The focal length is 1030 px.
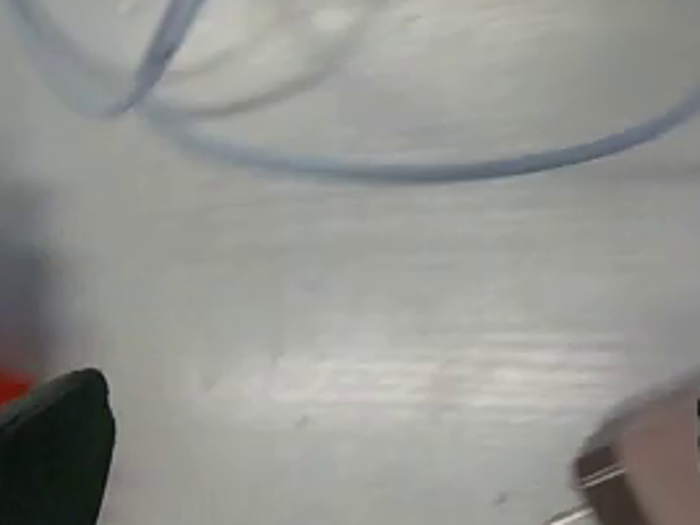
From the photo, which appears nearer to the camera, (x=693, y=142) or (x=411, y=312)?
(x=693, y=142)

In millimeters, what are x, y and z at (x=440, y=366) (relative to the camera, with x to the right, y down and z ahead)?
(24, 27, 270)

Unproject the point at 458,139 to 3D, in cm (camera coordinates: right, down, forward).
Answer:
(2.7, -3.1, 25.7)

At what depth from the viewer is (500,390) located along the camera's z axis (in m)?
0.264

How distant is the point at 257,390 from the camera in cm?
29.5

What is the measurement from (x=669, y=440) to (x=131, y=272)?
163mm

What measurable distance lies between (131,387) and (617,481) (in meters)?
0.153

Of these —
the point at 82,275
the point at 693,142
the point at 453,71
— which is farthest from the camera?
the point at 82,275

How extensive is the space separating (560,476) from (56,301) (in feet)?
0.528

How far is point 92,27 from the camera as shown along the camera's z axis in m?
0.297

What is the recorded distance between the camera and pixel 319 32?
0.879 feet

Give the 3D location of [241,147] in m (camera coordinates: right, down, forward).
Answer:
(-0.029, -0.031, 0.284)

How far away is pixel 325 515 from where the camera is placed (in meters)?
0.293

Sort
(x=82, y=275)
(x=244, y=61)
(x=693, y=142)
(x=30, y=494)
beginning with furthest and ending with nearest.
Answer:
(x=82, y=275) → (x=244, y=61) → (x=693, y=142) → (x=30, y=494)

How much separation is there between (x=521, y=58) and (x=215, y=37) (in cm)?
8.5

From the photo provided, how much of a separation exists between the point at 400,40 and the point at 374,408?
3.87 inches

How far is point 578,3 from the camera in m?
0.239

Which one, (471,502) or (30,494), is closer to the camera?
(30,494)

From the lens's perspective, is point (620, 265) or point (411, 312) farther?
point (411, 312)

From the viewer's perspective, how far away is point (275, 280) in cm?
28.7

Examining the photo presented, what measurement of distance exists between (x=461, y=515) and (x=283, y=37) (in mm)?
136

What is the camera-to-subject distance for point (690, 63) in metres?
0.230

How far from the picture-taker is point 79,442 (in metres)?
0.143
